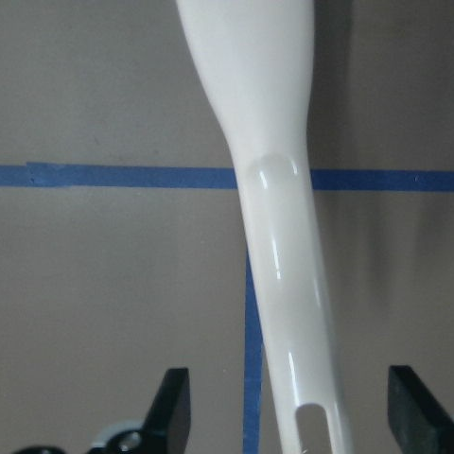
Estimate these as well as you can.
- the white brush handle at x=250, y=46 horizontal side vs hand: left
